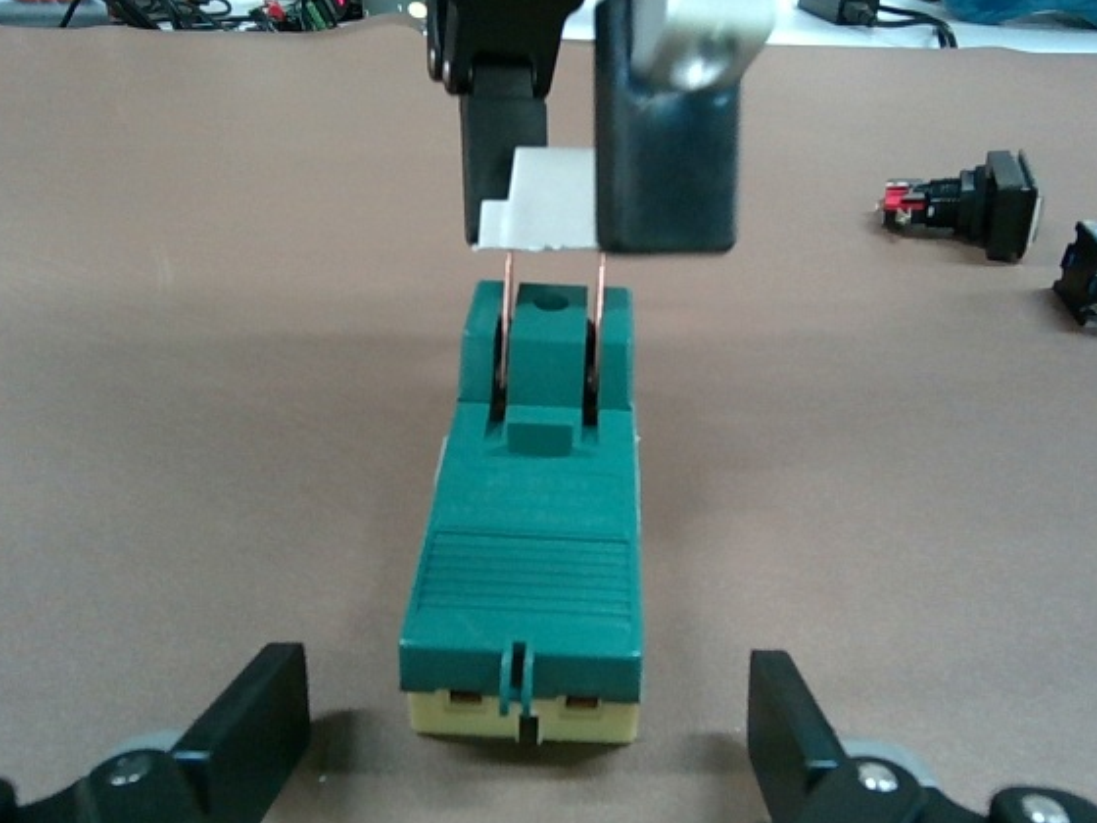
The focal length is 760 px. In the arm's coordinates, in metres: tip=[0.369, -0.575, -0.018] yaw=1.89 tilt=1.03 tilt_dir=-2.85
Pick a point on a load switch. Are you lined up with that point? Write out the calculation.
Load switch: pixel (524, 555)
Spot straight below the gripper: (526, 693)
Error right in the picture ≈ 0.000 m
Error up in the picture ≈ 0.005 m
Picture right, in the arm's axes = (cos(yaw), sin(yaw)) = (cos(1.89), sin(1.89)) = (-0.314, 0.949)
Picture up, in the arm's axes = (-sin(yaw), cos(yaw)) = (-0.949, -0.314)
Move = error right · picture right + error up · picture up = 0.000 · (-0.314, 0.949) + 0.005 · (-0.949, -0.314) = (-0.005, -0.002) m
Target = tip + move = (0.369, -0.575) + (-0.005, -0.002) = (0.364, -0.577) m
Length of the move = √((-0.005)² + (-0.002)²) = 0.005 m
Lined up (within 0.02 m)? 0.005 < 0.02, so yes
